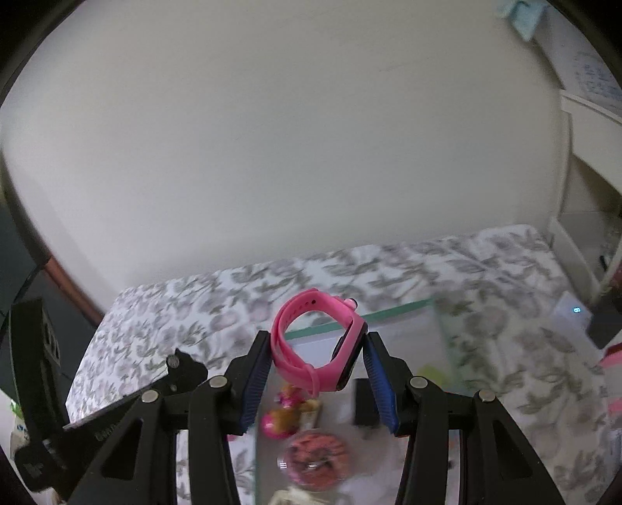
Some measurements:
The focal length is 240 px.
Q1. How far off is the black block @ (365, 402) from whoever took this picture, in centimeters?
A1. 21 centimeters from the camera.

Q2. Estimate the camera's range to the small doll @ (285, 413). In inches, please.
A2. 9 inches.

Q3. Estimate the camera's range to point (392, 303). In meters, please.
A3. It's about 0.33 meters away.

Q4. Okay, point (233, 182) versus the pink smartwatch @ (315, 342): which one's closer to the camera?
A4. the pink smartwatch @ (315, 342)

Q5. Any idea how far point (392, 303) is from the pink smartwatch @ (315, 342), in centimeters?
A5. It comes to 12 centimeters.

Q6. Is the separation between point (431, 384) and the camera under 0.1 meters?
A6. yes

